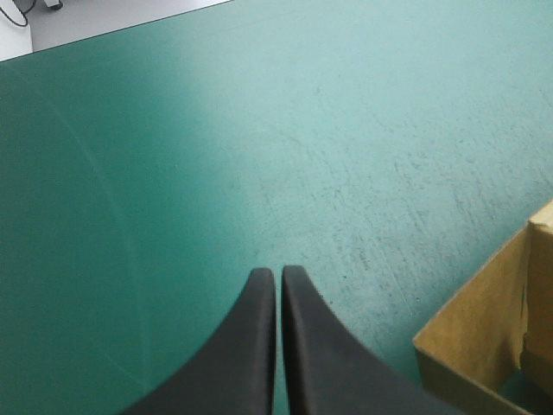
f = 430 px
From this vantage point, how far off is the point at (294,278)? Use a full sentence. The camera is separated from the point at (294,278) by 4.2 in.
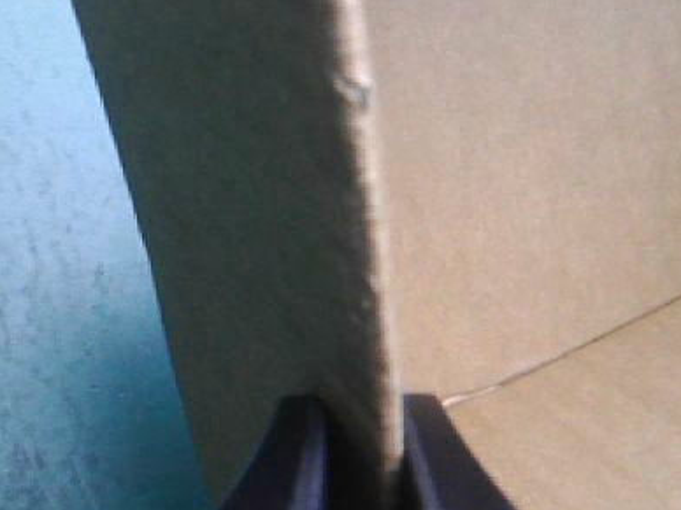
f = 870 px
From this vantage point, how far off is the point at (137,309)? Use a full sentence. The camera is separated from the point at (137,309) by 13.9 in.
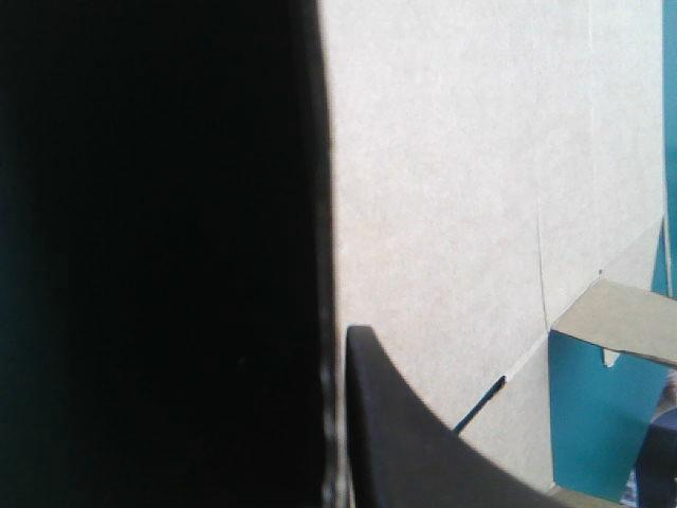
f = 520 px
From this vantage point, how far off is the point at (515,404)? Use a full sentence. The camera is separated from the point at (515,404) by 11.6 in.
